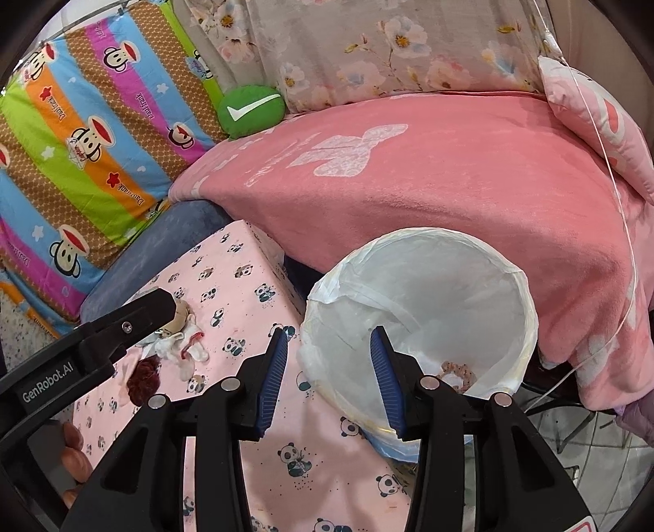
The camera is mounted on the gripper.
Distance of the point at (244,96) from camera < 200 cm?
yes
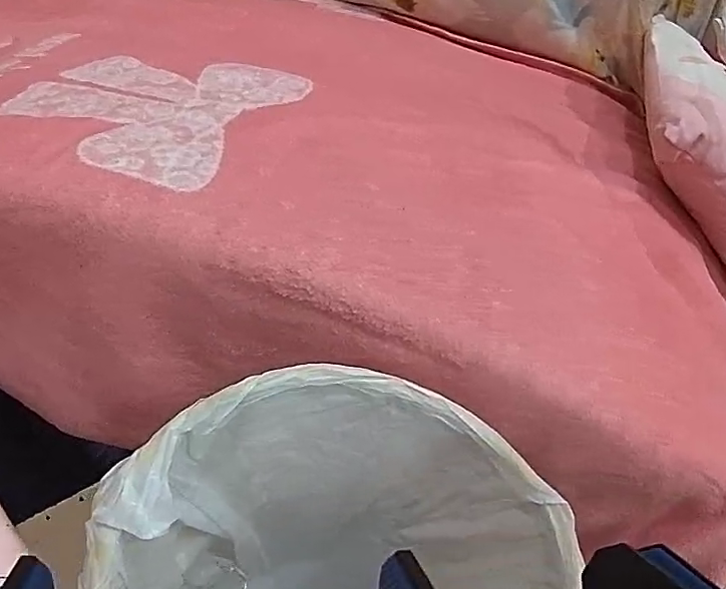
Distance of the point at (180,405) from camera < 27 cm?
no
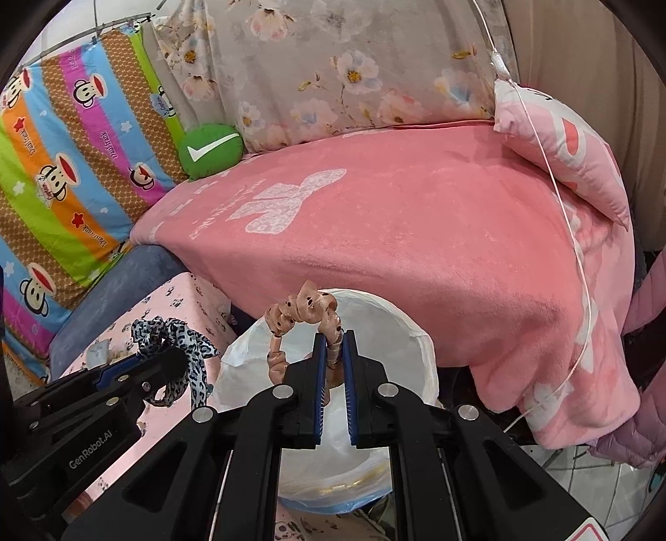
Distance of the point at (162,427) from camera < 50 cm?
yes
